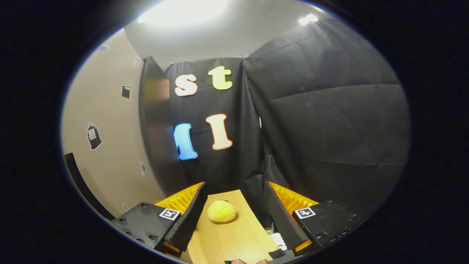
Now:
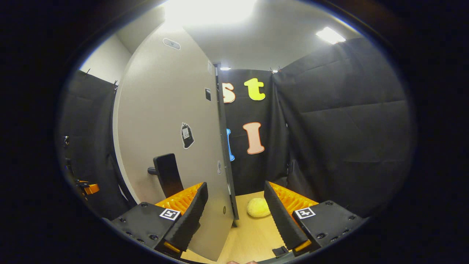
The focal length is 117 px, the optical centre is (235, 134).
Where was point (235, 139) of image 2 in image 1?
[197, 133]
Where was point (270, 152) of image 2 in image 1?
[241, 146]
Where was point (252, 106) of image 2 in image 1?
[217, 96]
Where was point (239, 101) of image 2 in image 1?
[201, 92]
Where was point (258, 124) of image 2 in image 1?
[223, 116]
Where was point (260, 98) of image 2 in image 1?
[226, 87]
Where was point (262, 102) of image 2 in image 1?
[229, 91]
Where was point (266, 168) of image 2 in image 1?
[238, 165]
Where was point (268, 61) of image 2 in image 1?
[240, 47]
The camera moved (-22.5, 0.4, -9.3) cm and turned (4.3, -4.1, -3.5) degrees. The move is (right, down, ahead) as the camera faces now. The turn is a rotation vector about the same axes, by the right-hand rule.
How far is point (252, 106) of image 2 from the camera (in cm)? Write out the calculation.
Match in image 1: (217, 96)
Lens distortion: too large to triangulate
Estimated depth ≈ 103.0 cm
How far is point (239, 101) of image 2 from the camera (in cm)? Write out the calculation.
Match in image 1: (201, 92)
Lens distortion: too large to triangulate
Estimated depth ≈ 99.9 cm
